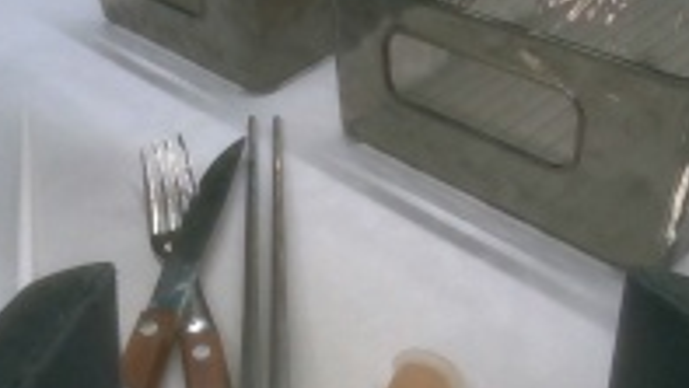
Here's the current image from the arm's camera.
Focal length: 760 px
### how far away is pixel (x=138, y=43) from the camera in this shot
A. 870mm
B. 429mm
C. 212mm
B.

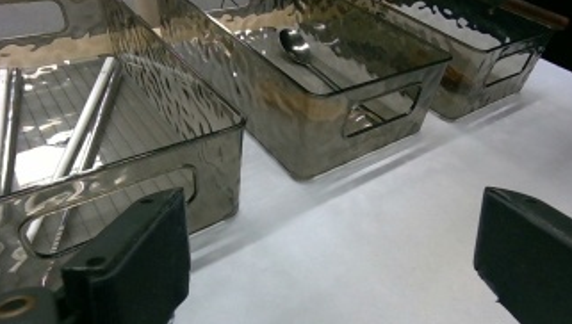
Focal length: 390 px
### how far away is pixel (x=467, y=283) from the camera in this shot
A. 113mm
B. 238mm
B.

